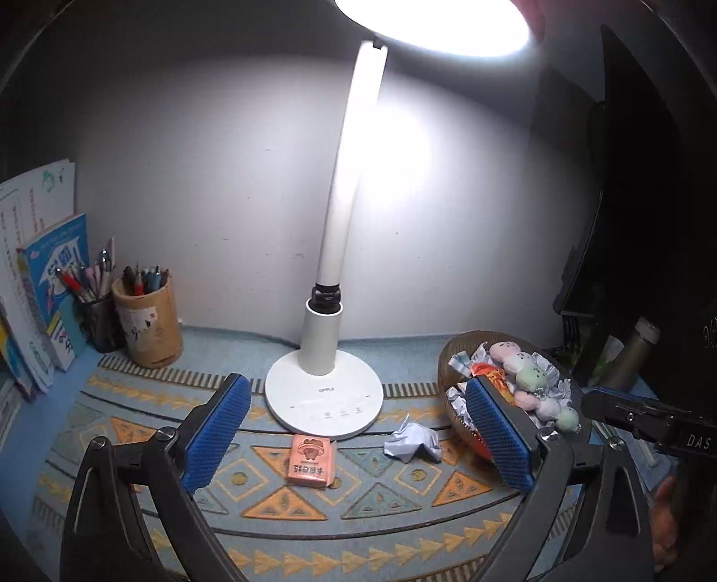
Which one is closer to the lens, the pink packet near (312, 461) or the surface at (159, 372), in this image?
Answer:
the pink packet near (312, 461)
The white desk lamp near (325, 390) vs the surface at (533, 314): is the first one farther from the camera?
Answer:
no
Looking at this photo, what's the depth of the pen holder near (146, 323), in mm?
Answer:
286 millimeters
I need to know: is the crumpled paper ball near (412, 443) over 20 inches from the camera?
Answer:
no
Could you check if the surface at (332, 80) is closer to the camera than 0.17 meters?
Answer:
no
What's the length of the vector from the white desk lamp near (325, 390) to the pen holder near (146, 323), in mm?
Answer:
260 millimeters
